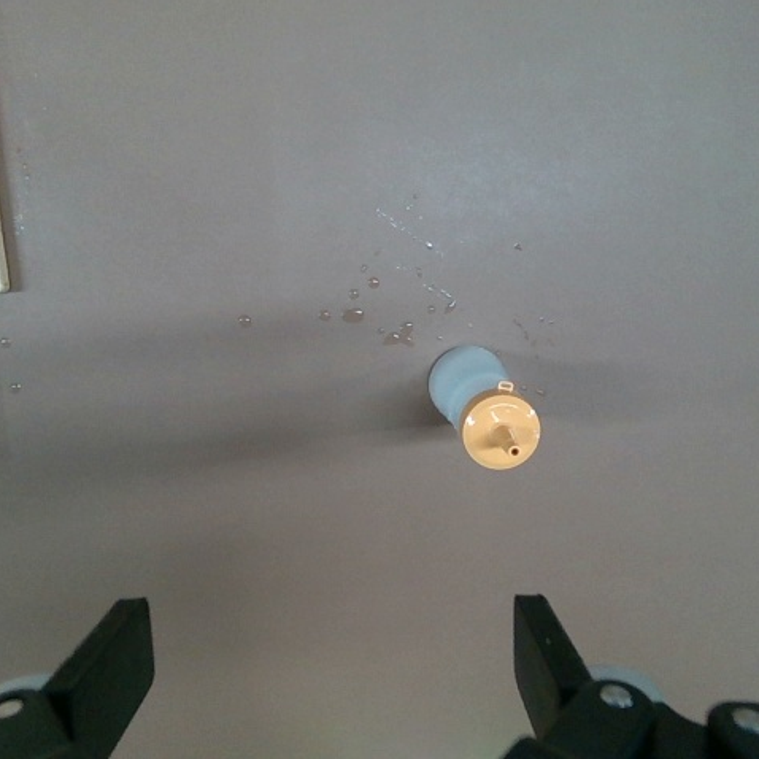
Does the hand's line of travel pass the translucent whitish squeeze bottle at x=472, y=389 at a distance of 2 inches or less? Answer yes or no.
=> No
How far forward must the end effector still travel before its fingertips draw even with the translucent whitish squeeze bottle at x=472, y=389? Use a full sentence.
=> Along the gripper's pointing direction, the translucent whitish squeeze bottle at x=472, y=389 lies ahead of the fingertips by 0.30 meters.
